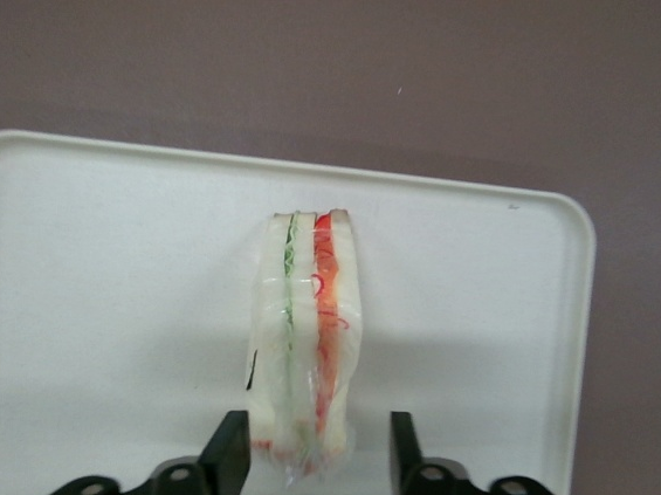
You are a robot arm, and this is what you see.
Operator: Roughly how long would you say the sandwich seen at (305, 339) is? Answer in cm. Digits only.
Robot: 14.2
